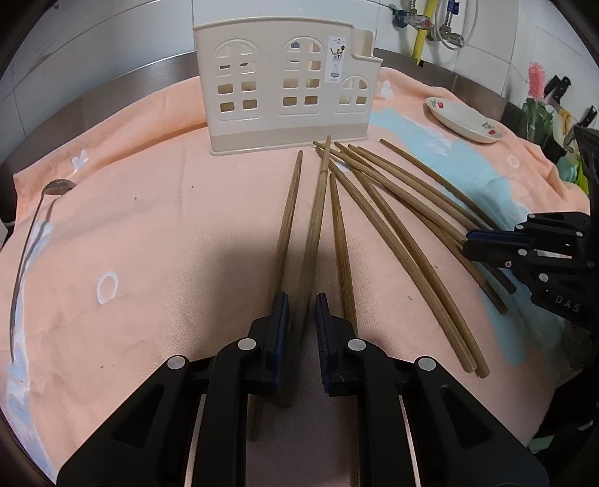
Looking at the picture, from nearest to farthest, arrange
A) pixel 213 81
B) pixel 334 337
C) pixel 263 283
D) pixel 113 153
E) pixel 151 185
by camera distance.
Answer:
1. pixel 334 337
2. pixel 263 283
3. pixel 213 81
4. pixel 151 185
5. pixel 113 153

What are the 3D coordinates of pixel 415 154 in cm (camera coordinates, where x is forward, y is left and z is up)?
(25.3, -14.5, 11.2)

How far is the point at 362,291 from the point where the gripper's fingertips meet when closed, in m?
0.037

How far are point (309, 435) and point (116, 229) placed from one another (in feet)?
0.677

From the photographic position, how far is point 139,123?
222 millimetres

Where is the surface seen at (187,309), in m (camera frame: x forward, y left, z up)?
(0.120, 0.067, -0.040)

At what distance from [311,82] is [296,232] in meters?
0.152

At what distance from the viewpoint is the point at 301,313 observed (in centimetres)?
12.4

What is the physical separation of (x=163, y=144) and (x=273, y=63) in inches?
7.13

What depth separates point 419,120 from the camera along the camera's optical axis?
1.139 feet

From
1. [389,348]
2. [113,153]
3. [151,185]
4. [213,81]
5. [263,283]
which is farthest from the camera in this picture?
[113,153]

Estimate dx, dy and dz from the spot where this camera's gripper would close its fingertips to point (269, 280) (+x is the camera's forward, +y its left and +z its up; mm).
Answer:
(5, 19, 12)

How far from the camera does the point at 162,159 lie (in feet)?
0.718

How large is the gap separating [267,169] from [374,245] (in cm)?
12.0

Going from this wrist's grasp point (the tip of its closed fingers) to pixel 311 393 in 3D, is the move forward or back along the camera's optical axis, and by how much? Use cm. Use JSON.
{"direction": "back", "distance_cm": 3.4}

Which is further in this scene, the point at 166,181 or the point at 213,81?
the point at 166,181

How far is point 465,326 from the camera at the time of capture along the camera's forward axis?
114 millimetres

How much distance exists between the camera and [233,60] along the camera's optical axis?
0.495 ft

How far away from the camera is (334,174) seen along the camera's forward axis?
207 mm

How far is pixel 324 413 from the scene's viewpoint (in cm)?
9.0

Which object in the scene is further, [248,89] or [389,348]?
[248,89]

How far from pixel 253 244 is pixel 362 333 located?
3.50 inches

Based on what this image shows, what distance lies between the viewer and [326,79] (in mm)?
186

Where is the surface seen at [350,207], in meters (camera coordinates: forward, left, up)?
(0.179, -0.039, 0.027)

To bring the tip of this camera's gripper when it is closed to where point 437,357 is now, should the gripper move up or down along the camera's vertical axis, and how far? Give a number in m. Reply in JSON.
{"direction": "down", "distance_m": 0.033}

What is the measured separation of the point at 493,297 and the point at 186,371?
198 mm

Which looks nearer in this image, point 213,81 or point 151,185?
point 213,81
